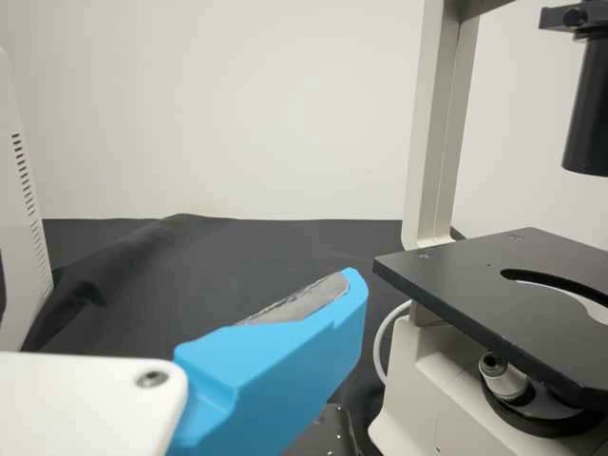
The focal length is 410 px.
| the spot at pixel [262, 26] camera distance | 95 centimetres |
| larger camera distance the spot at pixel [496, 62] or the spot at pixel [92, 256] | the spot at pixel [496, 62] |
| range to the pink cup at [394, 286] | can't see any pink cup |
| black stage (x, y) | [513, 286] |
